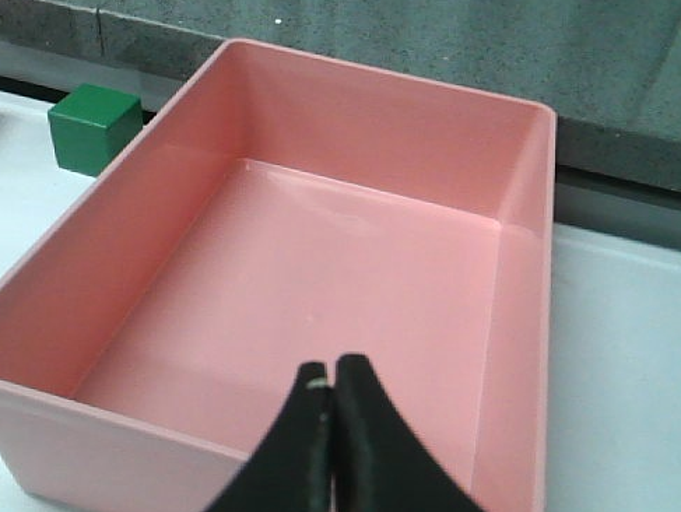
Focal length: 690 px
(1) Judging from the image, how far is pixel (105,316) from pixel (0,356)? (Unit: cm)
Solution: 8.8 centimetres
(2) Estimate how far from the lens pixel (192,116) is. (Unit: cm)
Solution: 44.9 centimetres
(3) Would pixel (660,480) be more than 20 centimetres from the camera in this shot?
Solution: yes
(4) Of pixel (74,459) and pixel (105,316), which sits deeper in the scene?
Solution: pixel (105,316)
(5) Please verify whether the lens is less than 90 centimetres from pixel (423,357).
Solution: yes
(6) the depth at pixel (0,356)? (Unit: cm)
Solution: 31.0 centimetres
(7) How far does the camera sit from pixel (262,4)? (Unit: cm)
Solution: 56.8 centimetres
